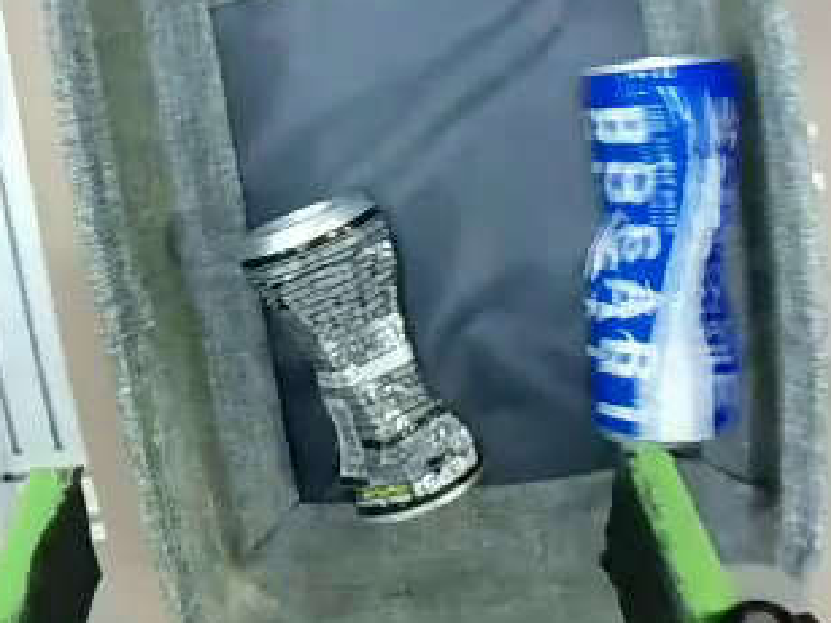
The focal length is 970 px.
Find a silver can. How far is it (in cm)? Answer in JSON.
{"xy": [365, 360], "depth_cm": 32.9}
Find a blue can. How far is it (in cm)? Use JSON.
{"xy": [659, 244], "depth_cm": 29.7}
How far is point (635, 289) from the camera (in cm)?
30.3
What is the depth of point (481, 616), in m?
0.330
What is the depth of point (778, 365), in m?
0.292
